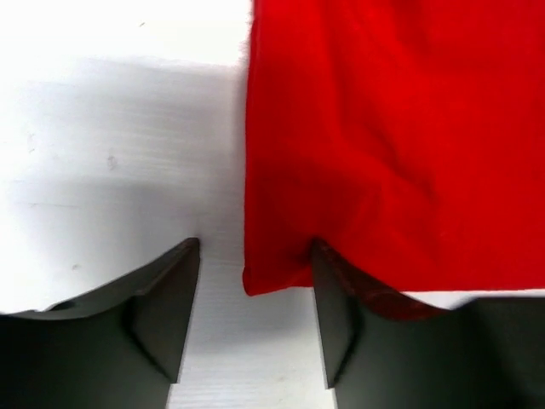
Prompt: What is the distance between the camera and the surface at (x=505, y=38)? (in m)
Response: 0.127 metres.

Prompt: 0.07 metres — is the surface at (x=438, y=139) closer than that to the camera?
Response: No.

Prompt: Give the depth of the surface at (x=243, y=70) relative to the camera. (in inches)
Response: 5.0 inches.

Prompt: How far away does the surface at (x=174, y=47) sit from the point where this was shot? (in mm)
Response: 120 millimetres.

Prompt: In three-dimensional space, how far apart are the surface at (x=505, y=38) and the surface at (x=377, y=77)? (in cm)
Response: 5.2 centimetres.

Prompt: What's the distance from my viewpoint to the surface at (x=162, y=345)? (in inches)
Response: 3.9 inches.

